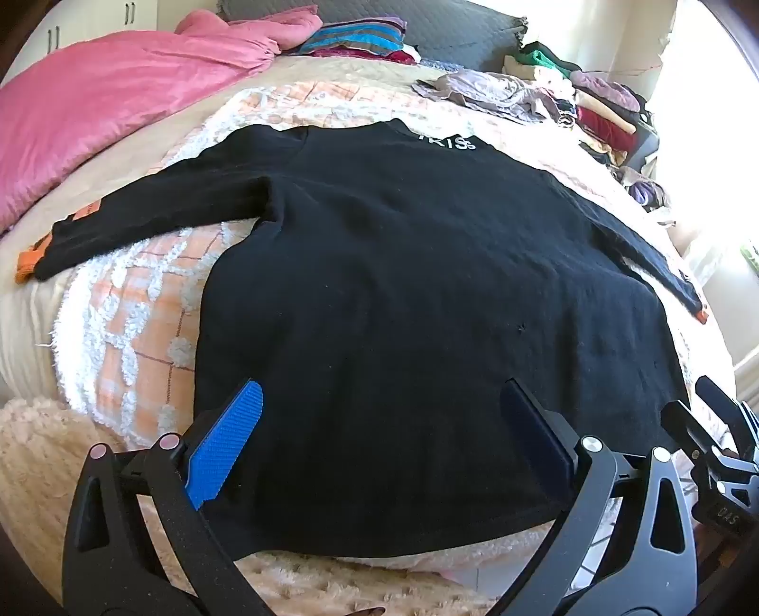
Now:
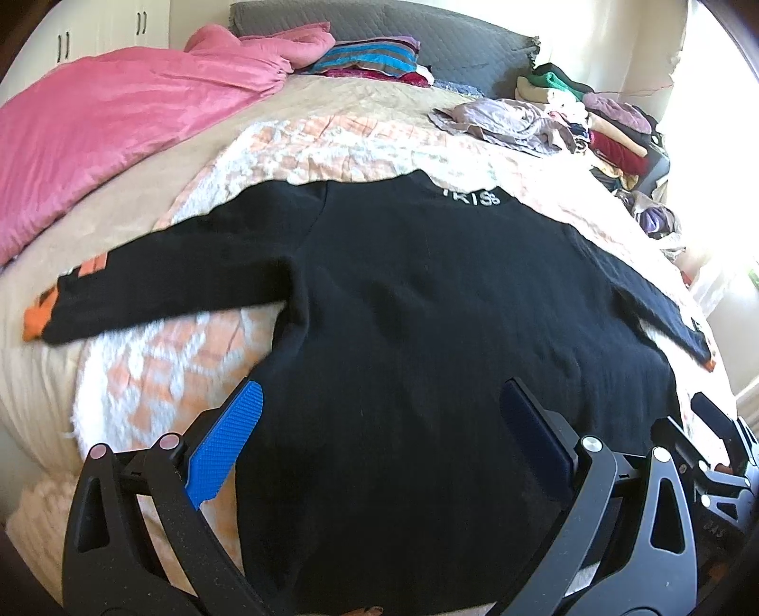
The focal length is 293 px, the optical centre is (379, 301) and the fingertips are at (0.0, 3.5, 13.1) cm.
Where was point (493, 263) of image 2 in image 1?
[467, 190]
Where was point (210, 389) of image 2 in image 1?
[185, 285]
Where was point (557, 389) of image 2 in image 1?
[534, 287]
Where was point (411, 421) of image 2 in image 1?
[378, 298]
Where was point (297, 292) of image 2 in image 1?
[273, 199]
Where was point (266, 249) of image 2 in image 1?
[247, 174]
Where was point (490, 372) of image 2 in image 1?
[461, 265]
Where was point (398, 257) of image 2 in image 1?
[372, 180]
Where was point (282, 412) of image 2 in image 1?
[248, 288]
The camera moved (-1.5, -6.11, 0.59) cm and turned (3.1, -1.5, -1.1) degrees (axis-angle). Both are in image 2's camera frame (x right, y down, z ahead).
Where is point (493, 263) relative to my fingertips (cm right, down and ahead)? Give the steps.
Match in image 1: (467, 190)
Lens distortion: too large to triangulate
Depth ≈ 28.1 cm
Right of the camera ≈ 11.7 cm
Down from the camera ≈ -4.0 cm
Offset = (right, down, depth) − fingertips = (11.7, -4.0, 28.1) − (0.0, 3.5, 13.1) = (11.7, -7.5, 15.0) cm
If I closed now, would that point be between the fingertips? no
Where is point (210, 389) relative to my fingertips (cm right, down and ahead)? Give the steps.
Match in image 1: (185, 285)
Lens distortion: too large to triangulate
Depth ≈ 16.3 cm
Right of the camera ≈ -11.0 cm
Down from the camera ≈ 5.8 cm
Offset = (right, down, depth) − fingertips = (-11.0, 5.8, 16.3) − (0.0, 3.5, 13.1) = (-11.0, 2.3, 3.2) cm
If I closed now, would that point be between the fingertips? no
